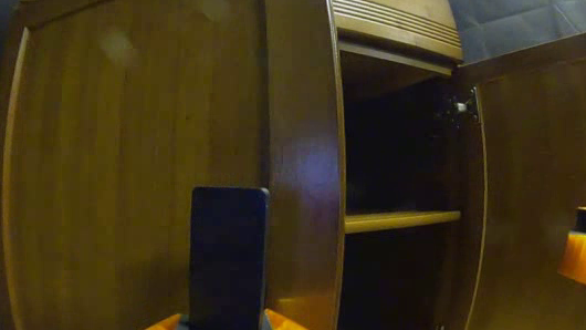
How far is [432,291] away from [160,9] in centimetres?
54.7

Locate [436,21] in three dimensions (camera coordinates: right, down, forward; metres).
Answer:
(0.221, -0.228, 0.450)

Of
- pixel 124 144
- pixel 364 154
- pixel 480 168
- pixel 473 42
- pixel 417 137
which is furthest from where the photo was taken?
pixel 473 42

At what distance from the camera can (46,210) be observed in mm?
197

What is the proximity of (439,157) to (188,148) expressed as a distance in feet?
1.421

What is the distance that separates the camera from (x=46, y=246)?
0.642ft

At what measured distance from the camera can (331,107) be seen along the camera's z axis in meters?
0.150

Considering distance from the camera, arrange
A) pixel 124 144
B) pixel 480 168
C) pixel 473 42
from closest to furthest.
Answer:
pixel 124 144
pixel 480 168
pixel 473 42

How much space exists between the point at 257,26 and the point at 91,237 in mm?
168

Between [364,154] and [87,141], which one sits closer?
[87,141]

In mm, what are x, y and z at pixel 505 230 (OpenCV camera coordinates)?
(279, 96, 390)

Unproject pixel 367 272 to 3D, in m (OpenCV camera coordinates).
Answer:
(0.155, 0.239, 0.662)

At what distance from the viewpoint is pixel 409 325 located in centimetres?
53.2

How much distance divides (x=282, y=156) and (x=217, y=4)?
102 millimetres

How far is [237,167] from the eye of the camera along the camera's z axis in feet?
0.535

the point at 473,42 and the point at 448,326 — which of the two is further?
the point at 473,42

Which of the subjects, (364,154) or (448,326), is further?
(364,154)

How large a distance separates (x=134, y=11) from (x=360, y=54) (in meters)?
0.287

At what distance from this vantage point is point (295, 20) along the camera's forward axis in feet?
0.513

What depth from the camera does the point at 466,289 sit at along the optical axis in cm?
43.6

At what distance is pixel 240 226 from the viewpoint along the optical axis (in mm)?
121

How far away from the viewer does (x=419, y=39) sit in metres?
0.427

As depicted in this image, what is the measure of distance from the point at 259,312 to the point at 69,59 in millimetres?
220
